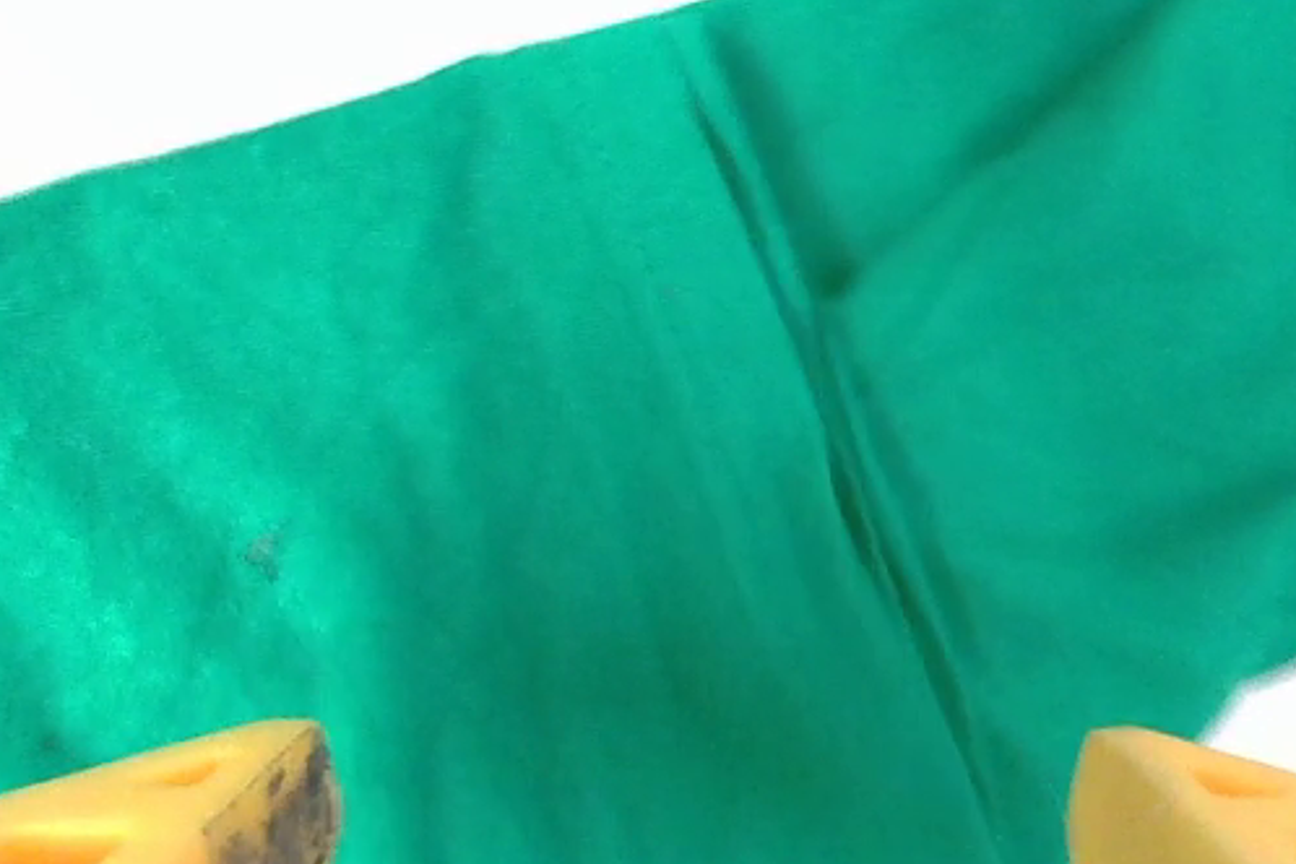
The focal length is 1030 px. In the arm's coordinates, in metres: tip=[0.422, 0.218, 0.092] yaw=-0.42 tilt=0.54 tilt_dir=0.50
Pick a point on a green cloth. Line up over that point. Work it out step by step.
Green cloth: at (732, 420)
Spot straight below the gripper: (555, 611)
Gap right in the picture ≈ 0.029 m
Gap up in the picture ≈ 0.028 m
Picture right, in the arm's axes = (cos(yaw), sin(yaw)) = (cos(-0.42), sin(-0.42)) = (0.913, -0.408)
Picture up, in the arm's axes = (-sin(yaw), cos(yaw)) = (0.408, 0.913)
Move = gap right × picture right + gap up × picture up = 0.029 × (0.913, -0.408) + 0.028 × (0.408, 0.913) = (0.038, 0.014) m
Goal = tip + move = (0.422, 0.218) + (0.038, 0.014) = (0.460, 0.232) m
Distance to move = √(0.038² + 0.014²) = 0.040 m
Lined up to begin with (within 0.02 m)? 0.040 ≥ 0.02, so no
